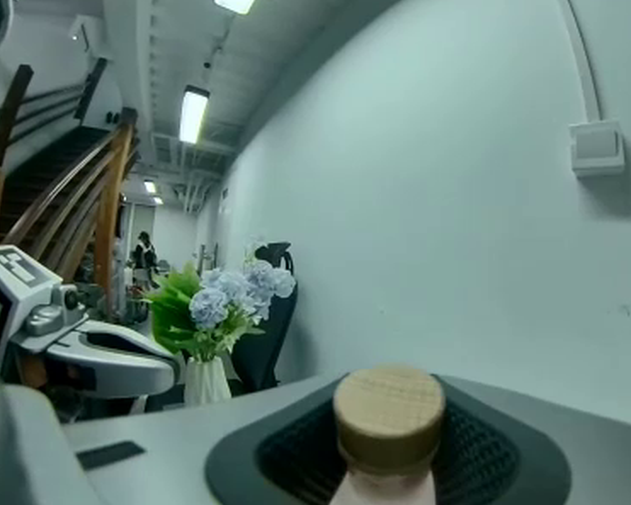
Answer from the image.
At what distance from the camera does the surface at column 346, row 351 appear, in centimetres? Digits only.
85.7
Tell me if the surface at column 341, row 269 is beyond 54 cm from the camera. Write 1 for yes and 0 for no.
1
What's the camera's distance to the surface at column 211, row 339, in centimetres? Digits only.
31.9
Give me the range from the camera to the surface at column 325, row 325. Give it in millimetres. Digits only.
985
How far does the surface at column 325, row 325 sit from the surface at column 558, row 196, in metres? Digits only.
0.868
